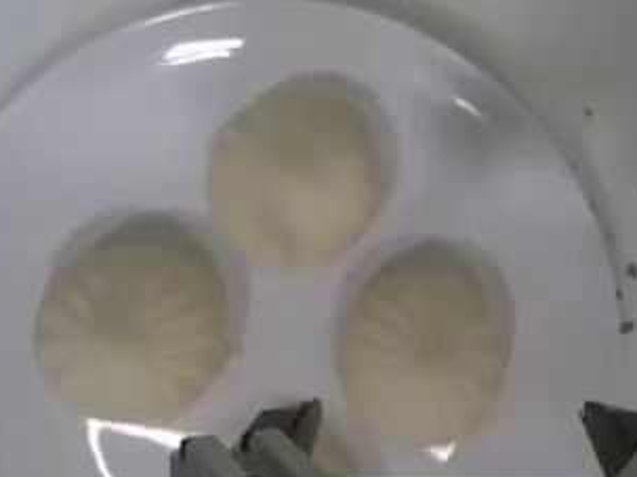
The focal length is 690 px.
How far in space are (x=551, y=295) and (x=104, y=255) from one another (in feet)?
0.66

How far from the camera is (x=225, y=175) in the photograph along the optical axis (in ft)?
1.04

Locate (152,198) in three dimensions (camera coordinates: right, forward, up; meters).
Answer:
(-0.072, 0.319, 0.018)

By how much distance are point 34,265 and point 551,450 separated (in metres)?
0.24

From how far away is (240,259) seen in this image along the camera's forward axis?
319 mm

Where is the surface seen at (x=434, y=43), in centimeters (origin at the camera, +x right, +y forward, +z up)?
(5.1, 29.7, 8.5)

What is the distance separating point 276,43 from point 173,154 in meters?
0.07

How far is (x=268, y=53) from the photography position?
30.8 cm

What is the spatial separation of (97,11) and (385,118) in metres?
0.14

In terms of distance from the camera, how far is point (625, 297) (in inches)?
12.32

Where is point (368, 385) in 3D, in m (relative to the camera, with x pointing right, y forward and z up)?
(0.024, 0.316, -0.068)

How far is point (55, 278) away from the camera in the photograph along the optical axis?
1.045 ft

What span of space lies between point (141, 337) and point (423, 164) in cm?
14.6

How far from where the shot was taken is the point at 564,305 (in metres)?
0.30

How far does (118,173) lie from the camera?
0.32 metres

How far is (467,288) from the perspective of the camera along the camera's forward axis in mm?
314

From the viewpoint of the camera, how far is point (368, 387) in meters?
0.32

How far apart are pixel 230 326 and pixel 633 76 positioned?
0.740ft
